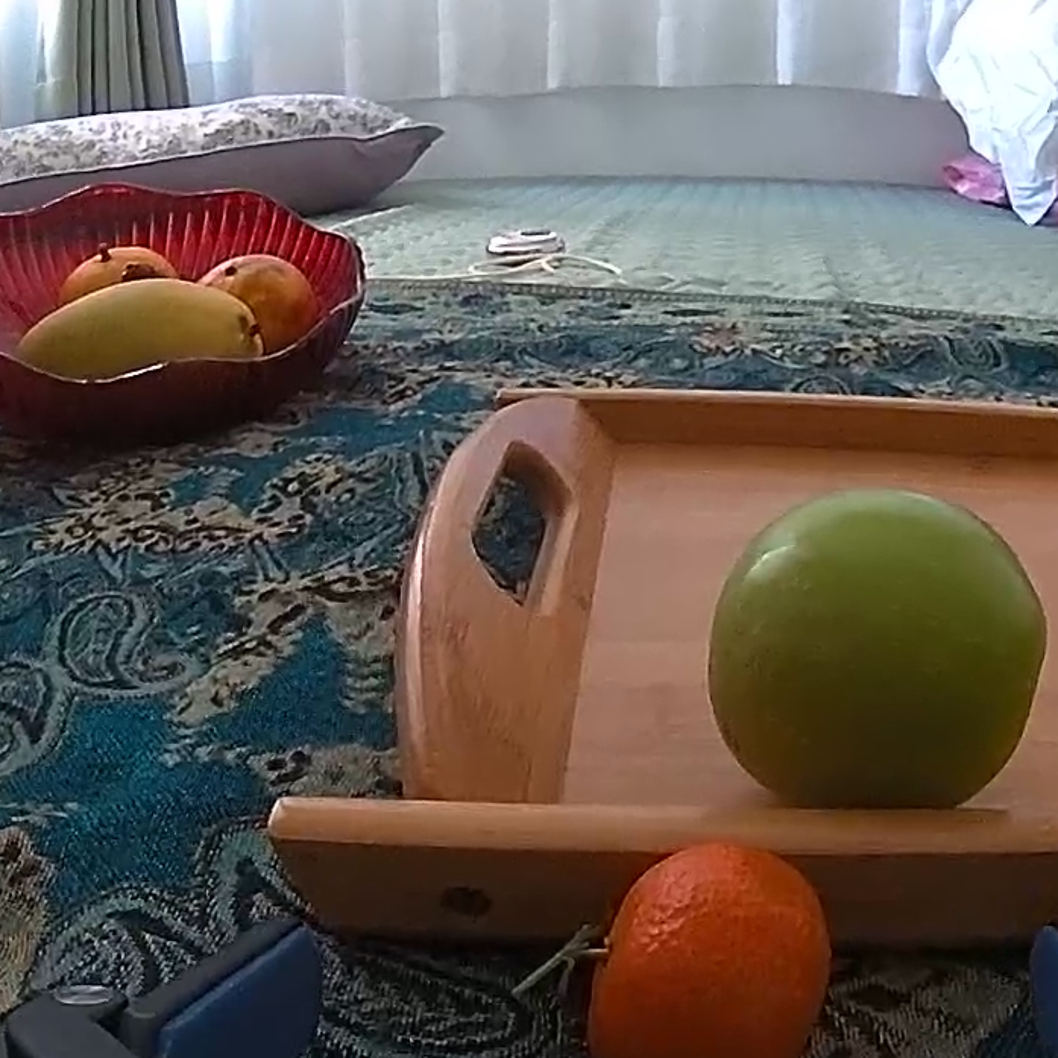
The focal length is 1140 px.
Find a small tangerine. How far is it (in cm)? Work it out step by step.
Position in the image: (709, 982)
Edge pixels: (604, 950), (817, 1021)
Size in pixels = √((817 - 604)² + (1021 - 950)²) = 225 px
Actual size ≈ 2.9 cm
Depth = focal length × actual size / size in pixels = 1140 × 2.9 / 225 = 14.7 cm
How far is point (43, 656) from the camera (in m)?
0.270
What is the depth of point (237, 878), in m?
0.187
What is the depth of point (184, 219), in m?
0.546
